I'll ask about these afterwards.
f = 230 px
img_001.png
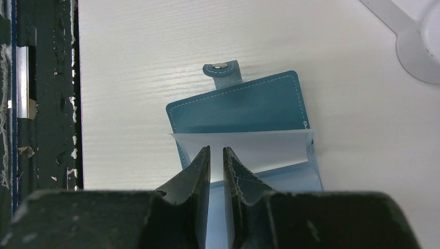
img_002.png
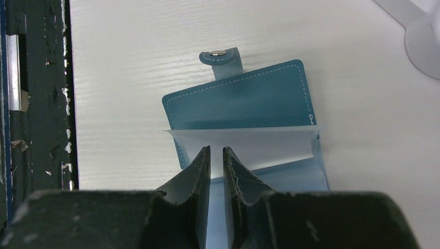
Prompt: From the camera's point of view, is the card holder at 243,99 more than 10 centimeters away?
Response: Yes.

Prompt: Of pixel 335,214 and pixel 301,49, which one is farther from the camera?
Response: It would be pixel 301,49.

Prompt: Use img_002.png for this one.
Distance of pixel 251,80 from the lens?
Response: Pixel 251,80 sits about 16.1 centimeters away.

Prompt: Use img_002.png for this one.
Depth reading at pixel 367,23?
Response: Pixel 367,23 sits about 16.5 centimeters away.

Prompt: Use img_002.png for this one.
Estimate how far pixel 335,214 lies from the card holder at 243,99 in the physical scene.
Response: My estimate is 13.4 centimeters.

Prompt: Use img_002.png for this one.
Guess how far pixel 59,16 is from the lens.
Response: Approximately 19.9 centimeters.

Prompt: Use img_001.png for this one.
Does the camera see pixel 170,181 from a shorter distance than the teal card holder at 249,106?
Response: Yes.

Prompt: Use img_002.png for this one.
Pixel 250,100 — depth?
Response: Roughly 16.2 centimeters from the viewpoint.

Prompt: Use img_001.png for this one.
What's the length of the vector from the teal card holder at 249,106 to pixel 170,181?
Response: roughly 10.2 centimeters

